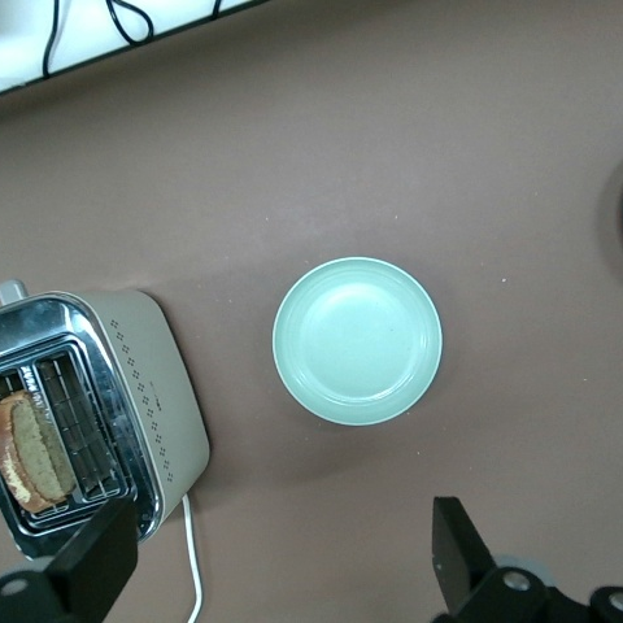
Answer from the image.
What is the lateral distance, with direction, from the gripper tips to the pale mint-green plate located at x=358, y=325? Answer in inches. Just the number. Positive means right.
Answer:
2.3
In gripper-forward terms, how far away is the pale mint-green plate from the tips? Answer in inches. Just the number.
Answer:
17.4
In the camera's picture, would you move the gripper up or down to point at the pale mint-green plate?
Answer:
up
